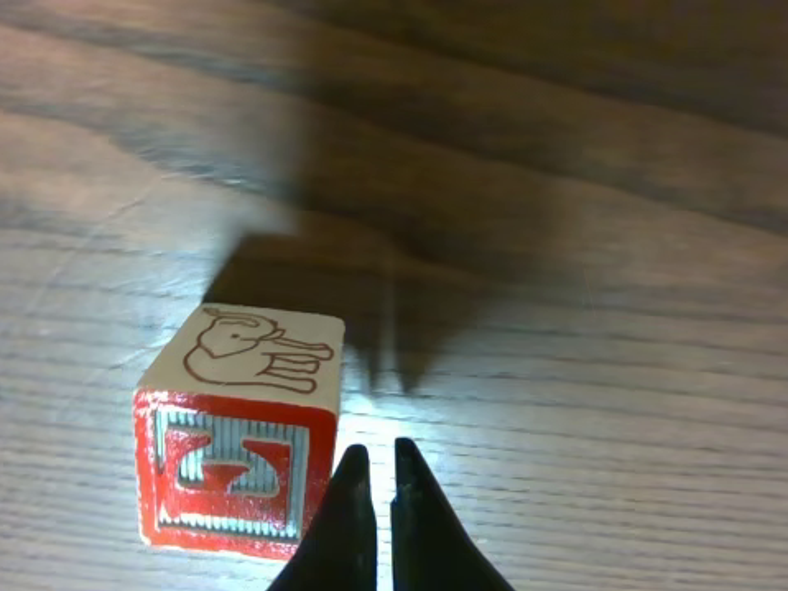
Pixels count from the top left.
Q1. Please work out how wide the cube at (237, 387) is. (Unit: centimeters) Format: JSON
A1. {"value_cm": 2.9}

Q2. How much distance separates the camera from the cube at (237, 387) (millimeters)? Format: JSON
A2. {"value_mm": 78}

